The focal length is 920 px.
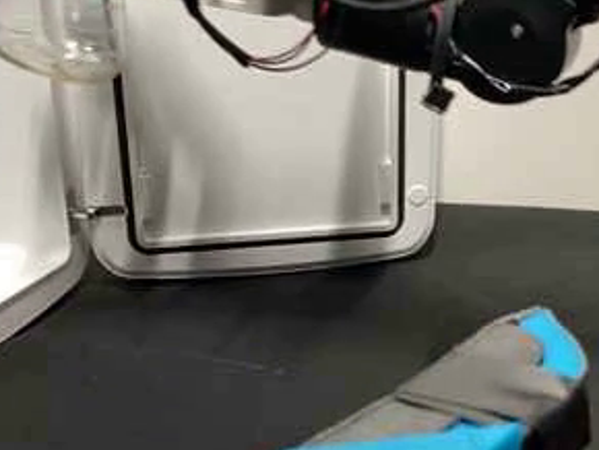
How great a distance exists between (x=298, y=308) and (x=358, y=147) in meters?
0.14

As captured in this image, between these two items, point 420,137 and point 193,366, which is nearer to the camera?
point 193,366

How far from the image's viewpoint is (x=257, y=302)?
2.194ft

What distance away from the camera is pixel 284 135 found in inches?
27.80

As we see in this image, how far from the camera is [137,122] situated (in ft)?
2.25

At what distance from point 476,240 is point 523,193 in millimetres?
99

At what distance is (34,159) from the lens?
682mm

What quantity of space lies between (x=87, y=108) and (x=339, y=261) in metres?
0.22

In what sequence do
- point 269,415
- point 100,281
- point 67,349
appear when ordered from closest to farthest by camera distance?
point 269,415 < point 67,349 < point 100,281

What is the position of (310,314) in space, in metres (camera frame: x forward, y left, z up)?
(0.641, -0.008, -0.063)

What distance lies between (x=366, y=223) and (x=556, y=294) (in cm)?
16.2

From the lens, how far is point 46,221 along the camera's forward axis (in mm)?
694

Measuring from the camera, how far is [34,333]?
634mm

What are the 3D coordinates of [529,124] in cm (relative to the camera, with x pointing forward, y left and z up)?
(82.4, -21.0, 9.2)

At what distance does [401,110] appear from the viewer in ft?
2.31

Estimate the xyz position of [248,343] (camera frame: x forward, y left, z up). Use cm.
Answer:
(60.2, 3.2, -7.7)

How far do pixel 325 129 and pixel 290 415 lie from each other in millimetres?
268

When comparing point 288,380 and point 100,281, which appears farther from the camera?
point 100,281

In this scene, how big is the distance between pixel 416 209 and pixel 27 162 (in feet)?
0.94

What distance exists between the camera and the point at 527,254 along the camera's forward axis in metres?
0.74

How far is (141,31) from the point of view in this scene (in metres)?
0.67

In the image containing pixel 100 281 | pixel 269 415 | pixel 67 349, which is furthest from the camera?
pixel 100 281
